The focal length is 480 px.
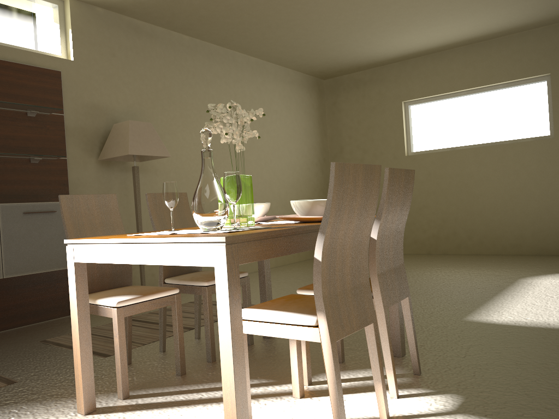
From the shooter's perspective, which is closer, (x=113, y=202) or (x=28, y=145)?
(x=113, y=202)

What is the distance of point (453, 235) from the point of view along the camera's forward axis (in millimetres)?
7117

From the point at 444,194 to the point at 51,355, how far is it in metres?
5.74

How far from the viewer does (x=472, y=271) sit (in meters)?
5.50

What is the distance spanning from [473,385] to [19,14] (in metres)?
4.64

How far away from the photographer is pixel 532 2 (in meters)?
5.47

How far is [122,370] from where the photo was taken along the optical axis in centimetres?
232

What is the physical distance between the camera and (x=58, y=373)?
2.78m

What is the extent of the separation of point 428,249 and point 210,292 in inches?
207

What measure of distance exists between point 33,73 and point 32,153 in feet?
2.32

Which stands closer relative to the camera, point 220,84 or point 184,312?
point 184,312

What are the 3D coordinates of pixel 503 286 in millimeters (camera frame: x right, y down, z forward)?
(2088, 716, 4521)

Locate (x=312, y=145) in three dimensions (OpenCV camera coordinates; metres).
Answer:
(0.54, -1.05, 7.92)

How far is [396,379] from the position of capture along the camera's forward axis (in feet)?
7.03

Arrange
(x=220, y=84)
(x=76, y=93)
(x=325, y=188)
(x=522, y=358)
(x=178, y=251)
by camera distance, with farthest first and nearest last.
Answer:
1. (x=325, y=188)
2. (x=220, y=84)
3. (x=76, y=93)
4. (x=522, y=358)
5. (x=178, y=251)

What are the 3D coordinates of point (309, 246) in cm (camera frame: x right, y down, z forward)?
(13, 15, 200)

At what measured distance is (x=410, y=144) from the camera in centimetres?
754

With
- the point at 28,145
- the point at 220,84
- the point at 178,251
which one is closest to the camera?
the point at 178,251

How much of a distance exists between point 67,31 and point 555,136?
19.4ft

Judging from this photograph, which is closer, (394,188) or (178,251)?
(178,251)

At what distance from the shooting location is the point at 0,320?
156 inches

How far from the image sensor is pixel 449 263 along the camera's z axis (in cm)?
628

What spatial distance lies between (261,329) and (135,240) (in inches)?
23.4
